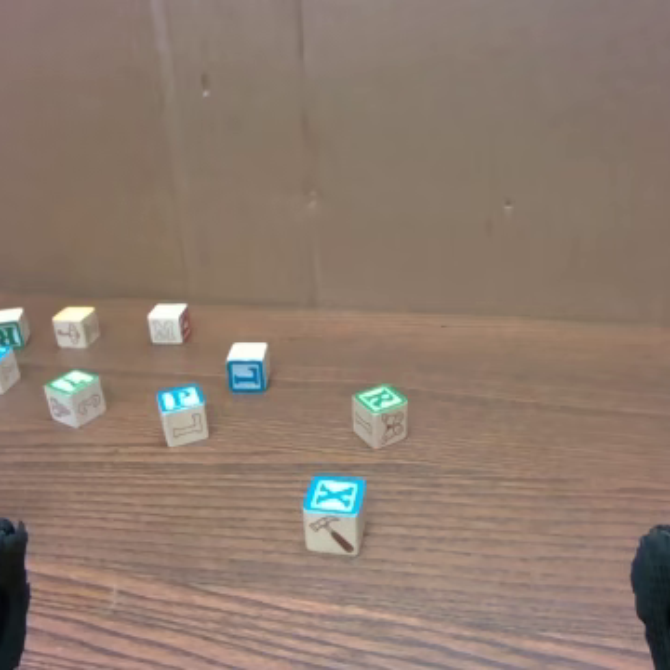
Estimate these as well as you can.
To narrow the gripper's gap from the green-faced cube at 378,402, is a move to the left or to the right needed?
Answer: right
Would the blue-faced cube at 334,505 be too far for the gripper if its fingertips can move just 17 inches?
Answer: no
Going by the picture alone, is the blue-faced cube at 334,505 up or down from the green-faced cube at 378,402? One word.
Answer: down
